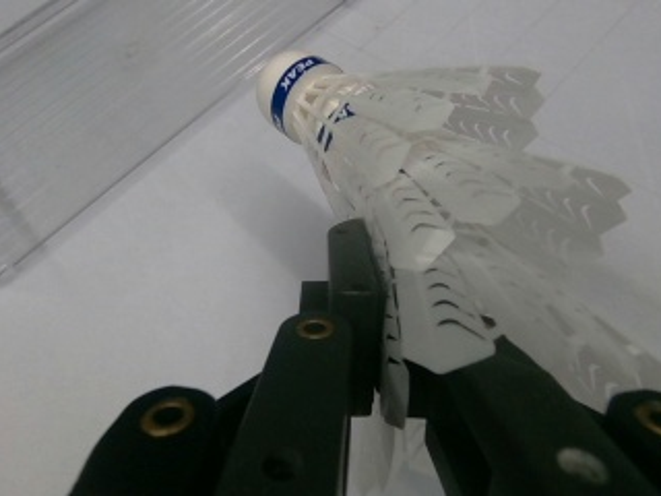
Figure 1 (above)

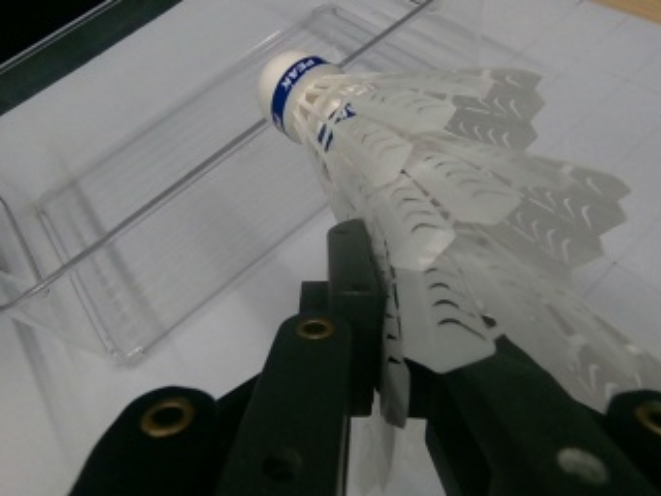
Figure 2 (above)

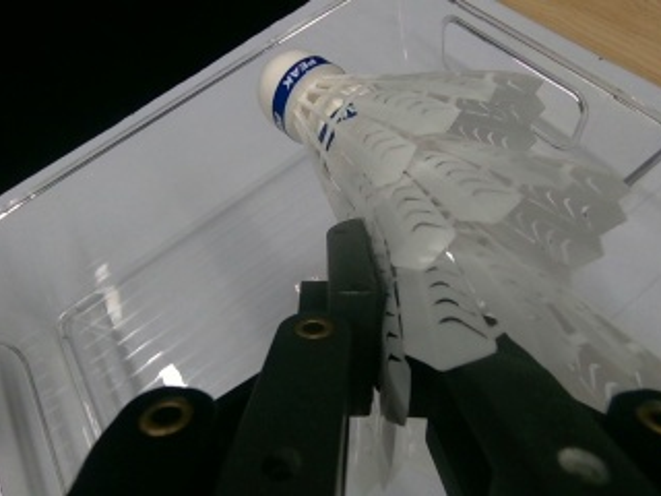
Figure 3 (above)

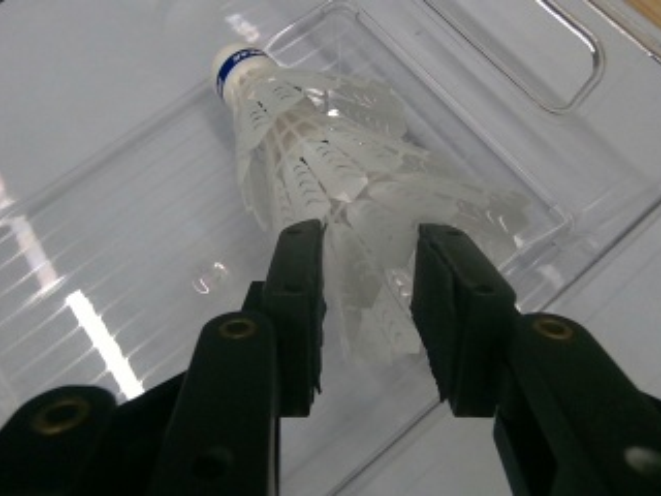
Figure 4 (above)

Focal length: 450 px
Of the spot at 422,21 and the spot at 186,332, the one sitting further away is the spot at 422,21.
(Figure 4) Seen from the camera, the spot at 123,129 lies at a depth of 0.199 meters.
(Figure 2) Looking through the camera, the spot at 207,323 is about 0.225 meters away.
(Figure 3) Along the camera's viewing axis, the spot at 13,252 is 0.288 meters out.
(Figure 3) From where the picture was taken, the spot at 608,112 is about 0.251 meters away.
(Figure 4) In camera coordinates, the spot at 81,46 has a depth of 0.213 meters.
